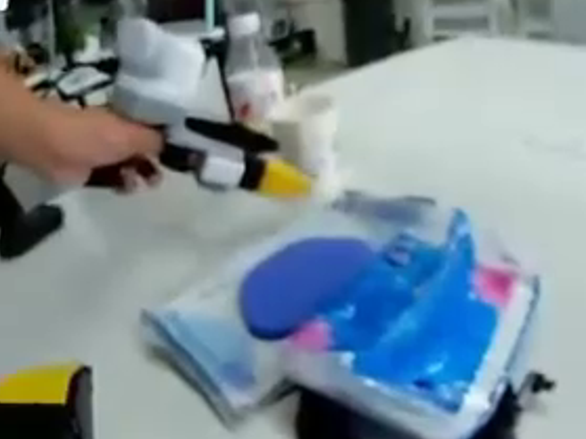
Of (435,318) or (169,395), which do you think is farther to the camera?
(169,395)

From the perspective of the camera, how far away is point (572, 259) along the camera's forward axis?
277 millimetres

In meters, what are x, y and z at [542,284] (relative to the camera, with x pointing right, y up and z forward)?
(0.167, -0.047, 0.265)

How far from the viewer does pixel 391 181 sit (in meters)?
0.433

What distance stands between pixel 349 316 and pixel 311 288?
0.065m

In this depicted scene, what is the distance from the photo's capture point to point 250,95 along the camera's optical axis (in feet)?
1.505

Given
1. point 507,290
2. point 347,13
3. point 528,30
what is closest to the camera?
point 507,290

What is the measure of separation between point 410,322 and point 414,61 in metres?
0.785

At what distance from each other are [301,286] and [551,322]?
6.64 inches

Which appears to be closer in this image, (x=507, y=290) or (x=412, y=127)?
(x=507, y=290)

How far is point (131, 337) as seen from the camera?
309mm

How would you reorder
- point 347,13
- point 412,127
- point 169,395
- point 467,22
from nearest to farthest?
1. point 169,395
2. point 412,127
3. point 467,22
4. point 347,13

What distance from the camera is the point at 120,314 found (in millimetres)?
334

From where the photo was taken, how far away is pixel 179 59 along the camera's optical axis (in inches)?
12.49

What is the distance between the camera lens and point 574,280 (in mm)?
260

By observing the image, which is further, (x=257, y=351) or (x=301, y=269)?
(x=301, y=269)

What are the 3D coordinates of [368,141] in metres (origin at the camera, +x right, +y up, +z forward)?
(0.093, 0.095, 0.536)

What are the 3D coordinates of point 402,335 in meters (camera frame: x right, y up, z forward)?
(0.048, -0.053, 0.193)

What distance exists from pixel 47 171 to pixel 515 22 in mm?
2698

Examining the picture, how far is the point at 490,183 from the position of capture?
391 millimetres

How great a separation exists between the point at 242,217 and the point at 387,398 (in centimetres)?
28.1

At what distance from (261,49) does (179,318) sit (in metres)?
0.299

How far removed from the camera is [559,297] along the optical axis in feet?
0.828
